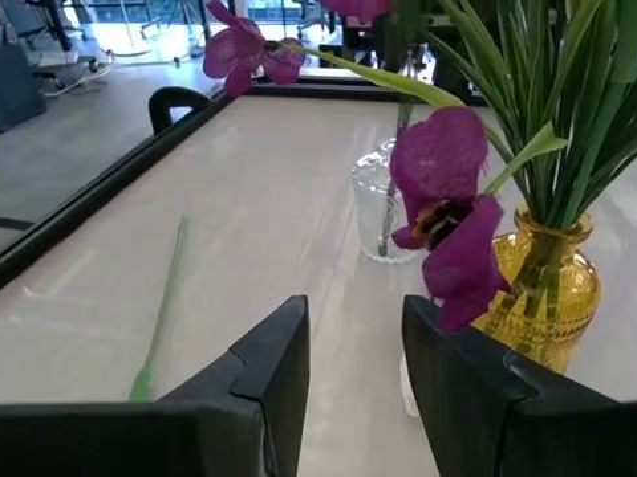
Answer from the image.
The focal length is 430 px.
How far apart are the jaw tips and the yellow vase at (538, 322) (centimetres)? Reply in plain English.
=> The straight-line distance between the gripper tips and the yellow vase at (538, 322) is 15.5 centimeters.
